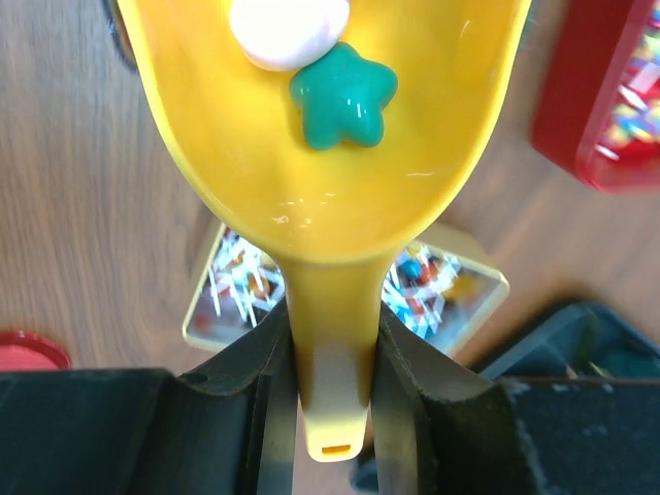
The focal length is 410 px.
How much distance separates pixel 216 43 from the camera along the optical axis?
0.074 metres

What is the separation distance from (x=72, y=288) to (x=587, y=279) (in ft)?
1.372

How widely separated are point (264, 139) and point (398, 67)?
30 millimetres

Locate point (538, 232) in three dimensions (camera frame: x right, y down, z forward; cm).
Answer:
(16.0, -1.7, 32.1)

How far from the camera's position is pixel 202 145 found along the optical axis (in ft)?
0.247

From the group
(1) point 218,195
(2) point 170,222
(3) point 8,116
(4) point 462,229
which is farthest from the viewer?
(4) point 462,229

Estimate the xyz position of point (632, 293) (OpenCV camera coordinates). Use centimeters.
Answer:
(28.6, 3.8, 39.0)

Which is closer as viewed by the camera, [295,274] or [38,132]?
[295,274]

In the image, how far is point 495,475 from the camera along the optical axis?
3.5 centimetres

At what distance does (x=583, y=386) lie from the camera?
0.109 ft

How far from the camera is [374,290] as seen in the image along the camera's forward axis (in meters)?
0.094

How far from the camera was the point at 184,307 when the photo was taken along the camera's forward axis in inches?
11.86

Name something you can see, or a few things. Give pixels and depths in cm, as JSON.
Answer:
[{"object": "green star", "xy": [343, 95], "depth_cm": 7.4}, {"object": "yellow scoop", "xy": [340, 155], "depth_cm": 8.2}]

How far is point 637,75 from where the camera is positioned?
9.81 inches

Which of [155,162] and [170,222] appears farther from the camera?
[170,222]

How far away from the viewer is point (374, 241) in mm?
82

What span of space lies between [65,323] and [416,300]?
0.258 m

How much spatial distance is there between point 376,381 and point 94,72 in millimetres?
207
